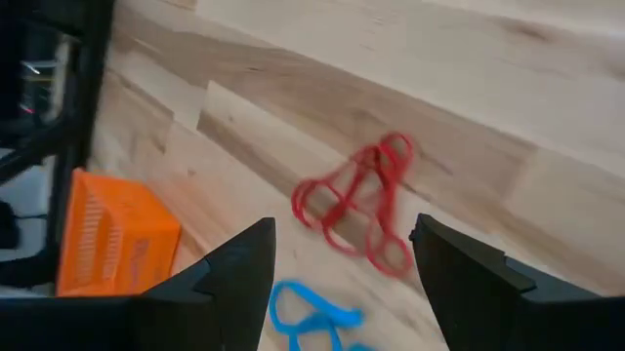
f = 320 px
you're the gripper. is the orange basket seen at <122, 228> less than 10 centimetres from your fingertips?
Answer: no
